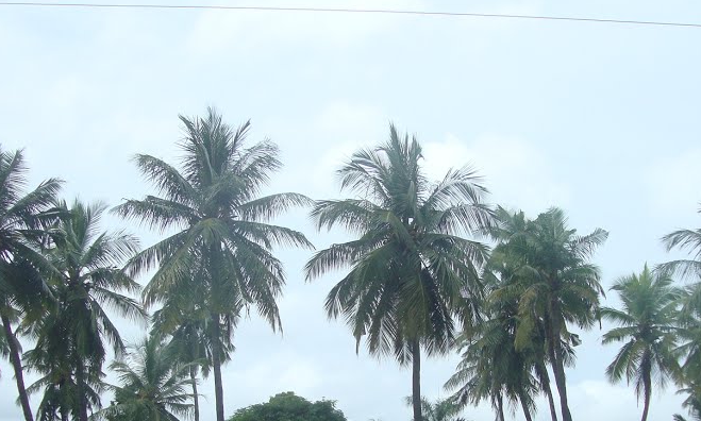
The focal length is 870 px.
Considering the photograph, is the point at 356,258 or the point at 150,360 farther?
the point at 150,360

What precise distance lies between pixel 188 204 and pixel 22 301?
5.55 metres

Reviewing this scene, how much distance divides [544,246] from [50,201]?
51.6ft

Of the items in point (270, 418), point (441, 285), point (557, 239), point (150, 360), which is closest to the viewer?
point (441, 285)

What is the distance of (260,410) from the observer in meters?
50.4

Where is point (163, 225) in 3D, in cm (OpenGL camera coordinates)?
(-559, -48, -2649)

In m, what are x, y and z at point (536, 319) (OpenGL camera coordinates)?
(6.13, -3.59, -28.34)

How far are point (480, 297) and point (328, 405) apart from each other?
3000cm

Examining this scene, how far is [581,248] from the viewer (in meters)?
29.3

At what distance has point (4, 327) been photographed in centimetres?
2532

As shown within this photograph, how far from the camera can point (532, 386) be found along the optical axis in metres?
31.8

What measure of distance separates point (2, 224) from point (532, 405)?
19384mm

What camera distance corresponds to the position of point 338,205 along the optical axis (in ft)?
77.0

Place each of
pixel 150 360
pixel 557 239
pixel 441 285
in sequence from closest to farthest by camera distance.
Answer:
pixel 441 285, pixel 557 239, pixel 150 360

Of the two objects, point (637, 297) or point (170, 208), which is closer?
point (170, 208)

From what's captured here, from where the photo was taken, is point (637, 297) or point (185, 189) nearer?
point (185, 189)

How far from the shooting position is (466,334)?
2248cm

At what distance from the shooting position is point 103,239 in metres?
30.5

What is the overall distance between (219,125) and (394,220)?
7.48m

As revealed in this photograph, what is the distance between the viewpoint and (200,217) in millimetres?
26121

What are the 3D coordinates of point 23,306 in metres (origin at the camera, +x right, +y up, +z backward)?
(-9.61, -2.85, -26.20)

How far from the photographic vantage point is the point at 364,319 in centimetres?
2310

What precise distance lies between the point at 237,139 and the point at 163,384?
16.5 metres
